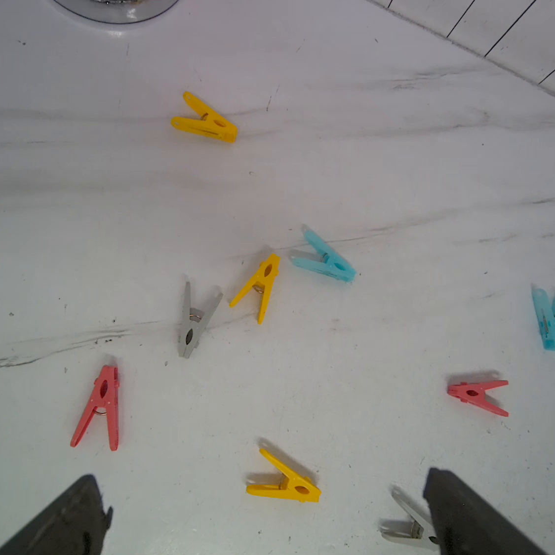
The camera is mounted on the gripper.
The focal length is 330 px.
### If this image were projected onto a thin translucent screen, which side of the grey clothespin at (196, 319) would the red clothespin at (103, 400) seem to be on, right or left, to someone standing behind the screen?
right

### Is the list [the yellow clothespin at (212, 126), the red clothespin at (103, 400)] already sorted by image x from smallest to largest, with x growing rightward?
no

